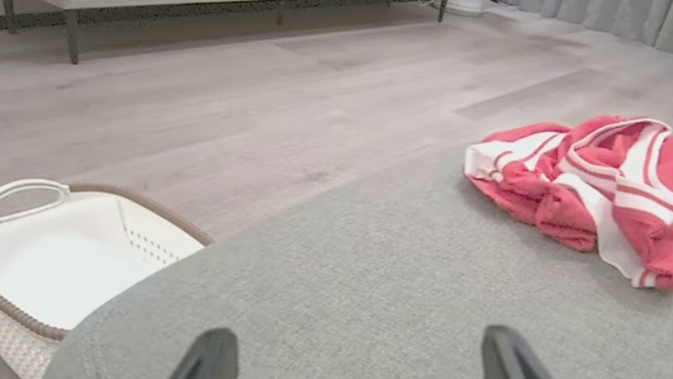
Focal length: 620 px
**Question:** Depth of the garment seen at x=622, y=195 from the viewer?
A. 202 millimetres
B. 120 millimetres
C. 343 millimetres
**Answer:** C

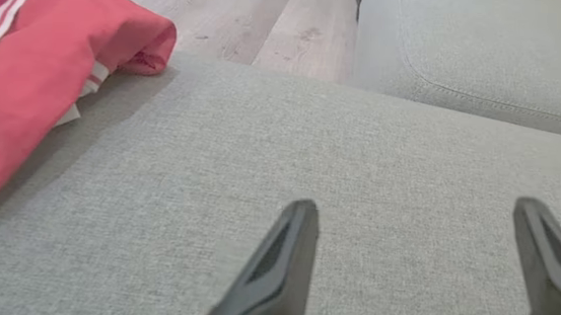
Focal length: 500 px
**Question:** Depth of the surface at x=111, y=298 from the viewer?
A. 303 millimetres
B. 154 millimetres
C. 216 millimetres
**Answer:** C

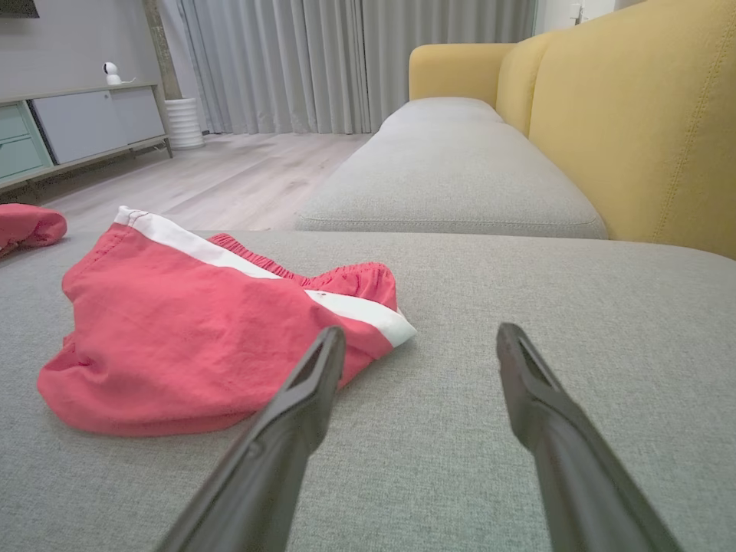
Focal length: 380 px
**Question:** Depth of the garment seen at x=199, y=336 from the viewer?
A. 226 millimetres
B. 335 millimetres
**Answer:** A

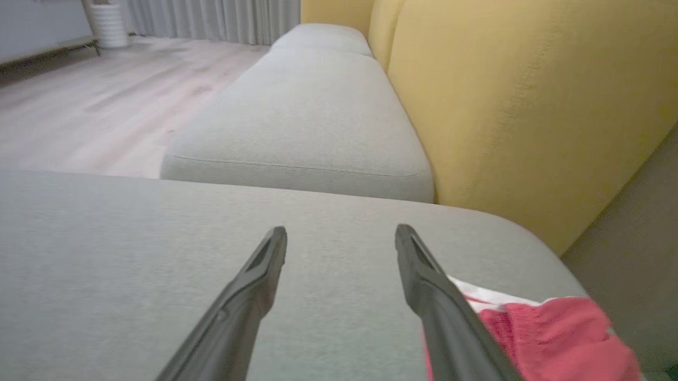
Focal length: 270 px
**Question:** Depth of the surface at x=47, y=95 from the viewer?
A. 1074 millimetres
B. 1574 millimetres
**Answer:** B

